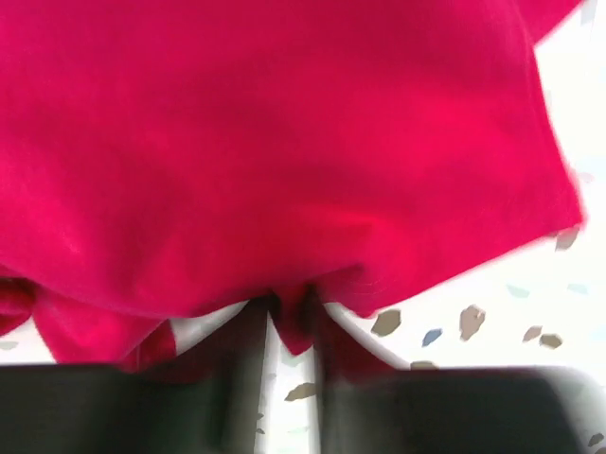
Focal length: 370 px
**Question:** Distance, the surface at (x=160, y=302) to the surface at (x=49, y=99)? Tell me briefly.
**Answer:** The distance is about 6.4 cm.

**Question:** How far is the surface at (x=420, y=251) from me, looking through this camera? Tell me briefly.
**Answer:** I'd estimate 13.4 cm.

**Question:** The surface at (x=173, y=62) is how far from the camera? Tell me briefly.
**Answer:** Maybe 9.9 cm.

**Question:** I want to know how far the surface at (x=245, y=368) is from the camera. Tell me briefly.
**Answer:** About 9.3 cm.

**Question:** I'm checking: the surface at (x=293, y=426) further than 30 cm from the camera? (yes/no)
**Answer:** no

